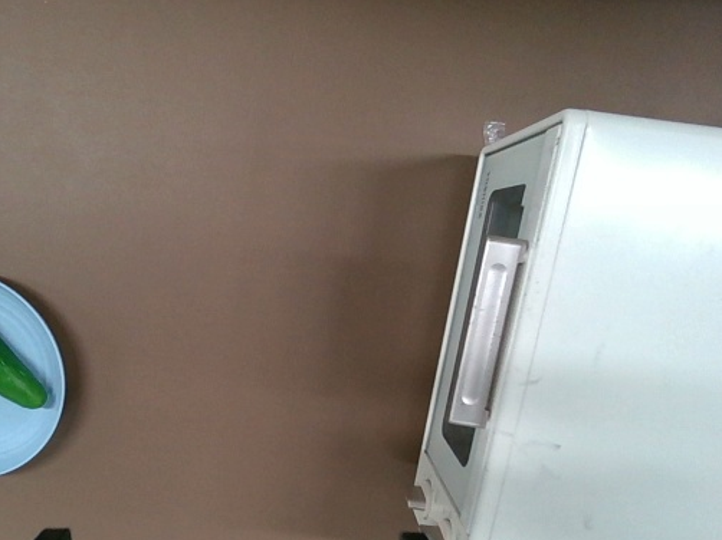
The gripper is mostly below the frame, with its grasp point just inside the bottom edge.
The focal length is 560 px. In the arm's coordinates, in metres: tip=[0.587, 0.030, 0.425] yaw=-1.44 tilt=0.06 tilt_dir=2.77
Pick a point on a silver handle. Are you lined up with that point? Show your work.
Silver handle: pixel (502, 254)
Where the gripper would land: (285, 319)
Gap right in the image ≈ 0.151 m
Gap up in the image ≈ 0.068 m
Image right, in the arm's axes = (cos(yaw), sin(yaw)) = (cos(-1.44), sin(-1.44)) = (0.130, -0.991)
Image up, in the arm's axes = (-sin(yaw), cos(yaw)) = (0.991, 0.130)
Move = gap right × image right + gap up × image up = 0.151 × (0.130, -0.991) + 0.068 × (0.991, 0.130) = (0.087, -0.141) m
Goal = tip + move = (0.587, 0.030) + (0.087, -0.141) = (0.674, -0.111) m
Length of the move = √(0.087² + (-0.141)²) = 0.166 m
Lined up (within 0.02 m)? 0.166 ≥ 0.02, so no
